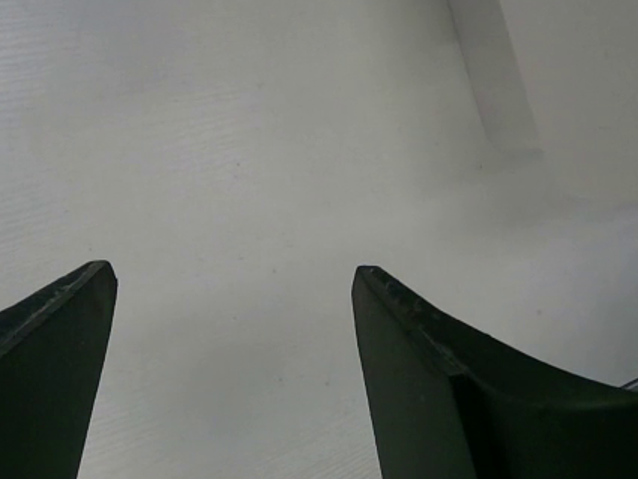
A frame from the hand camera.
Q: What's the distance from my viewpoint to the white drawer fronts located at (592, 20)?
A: approx. 242 mm
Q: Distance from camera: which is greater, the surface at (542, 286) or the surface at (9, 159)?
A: the surface at (542, 286)
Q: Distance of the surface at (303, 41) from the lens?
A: approx. 388 mm
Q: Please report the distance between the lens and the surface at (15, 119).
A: approx. 313 mm
